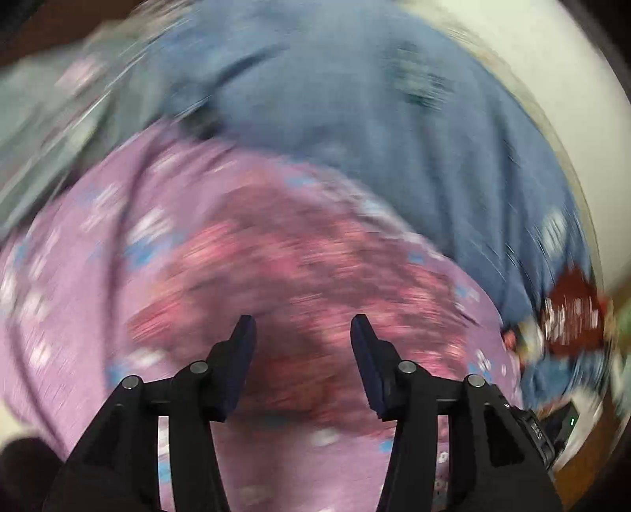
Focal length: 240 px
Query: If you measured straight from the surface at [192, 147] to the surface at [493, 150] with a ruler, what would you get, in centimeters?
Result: 54.9 centimeters
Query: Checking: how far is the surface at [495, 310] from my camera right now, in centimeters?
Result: 44.5 centimeters
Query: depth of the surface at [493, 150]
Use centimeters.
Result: 33.6 centimeters
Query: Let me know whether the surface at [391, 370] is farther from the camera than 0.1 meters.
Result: no
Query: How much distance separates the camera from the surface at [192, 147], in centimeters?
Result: 31.8 centimeters
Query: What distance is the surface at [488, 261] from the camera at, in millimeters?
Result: 429 millimeters
